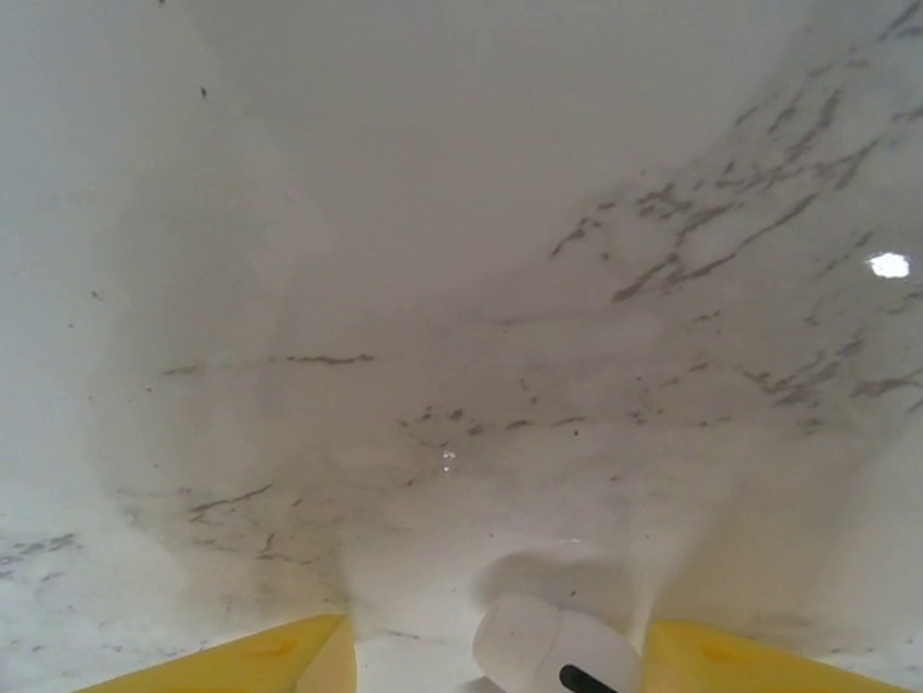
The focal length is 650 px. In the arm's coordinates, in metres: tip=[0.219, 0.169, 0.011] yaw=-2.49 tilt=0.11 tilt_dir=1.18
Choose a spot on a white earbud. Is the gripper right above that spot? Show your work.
White earbud: pixel (571, 674)
Going straight down, the gripper lands at: (506, 639)
Error right in the picture: about 0.009 m
Error up in the picture: about 0.007 m (as if seen from straight overhead; perspective puts the point's pixel below the landing spot)
Picture right, in the arm's axes = (cos(yaw), sin(yaw)) = (cos(-2.49), sin(-2.49)) = (-0.795, -0.606)
Picture up, in the arm's axes = (-sin(yaw), cos(yaw)) = (0.606, -0.795)
Move = error right * picture right + error up * picture up = 0.009 * (-0.795, -0.606) + 0.007 * (0.606, -0.795) = (-0.003, -0.011) m
New position = tip + move = (0.219, 0.169) + (-0.003, -0.011) = (0.216, 0.158) m
Length of the move = sqrt((-0.003)^2 + (-0.011)^2) = 0.011 m
Lined up (within 0.02 m)? 0.011 < 0.02, so yes
